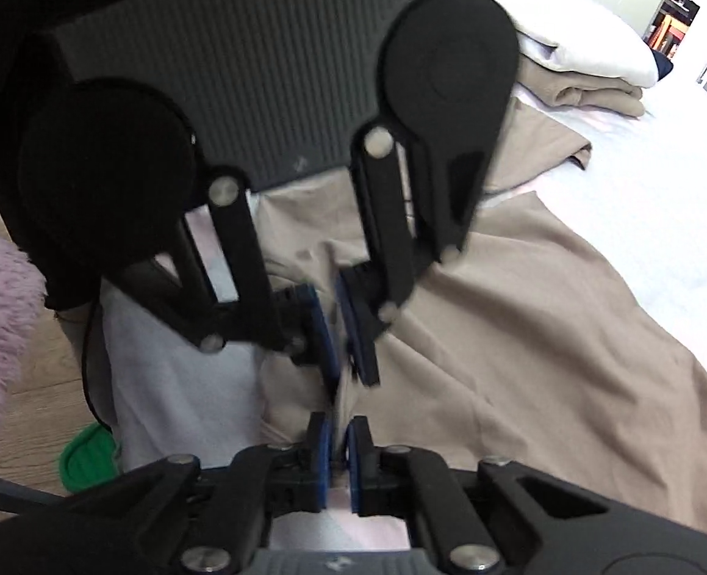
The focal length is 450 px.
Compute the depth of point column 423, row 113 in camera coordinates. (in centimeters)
10.9 cm.
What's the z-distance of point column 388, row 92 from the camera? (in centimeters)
10.2 cm or so.
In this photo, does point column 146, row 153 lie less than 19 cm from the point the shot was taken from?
Yes.
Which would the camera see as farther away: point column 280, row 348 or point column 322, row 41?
Probably point column 280, row 348.
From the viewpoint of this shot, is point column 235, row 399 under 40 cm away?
Yes.
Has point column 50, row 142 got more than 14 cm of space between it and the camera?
No.
